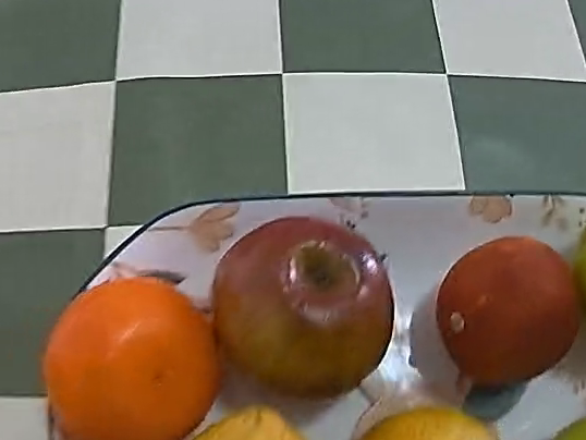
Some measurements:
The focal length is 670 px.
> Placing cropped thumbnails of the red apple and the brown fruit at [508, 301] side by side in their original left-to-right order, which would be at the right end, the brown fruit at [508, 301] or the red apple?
the brown fruit
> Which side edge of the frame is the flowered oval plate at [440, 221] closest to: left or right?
right
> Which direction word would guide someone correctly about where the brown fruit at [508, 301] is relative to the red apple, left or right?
right
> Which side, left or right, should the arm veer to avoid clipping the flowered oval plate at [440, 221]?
left
